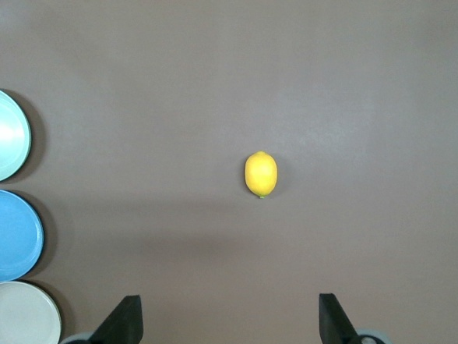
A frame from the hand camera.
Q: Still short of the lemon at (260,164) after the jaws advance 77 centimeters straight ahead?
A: no
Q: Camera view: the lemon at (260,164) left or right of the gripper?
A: right
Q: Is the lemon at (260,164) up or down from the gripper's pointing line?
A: up
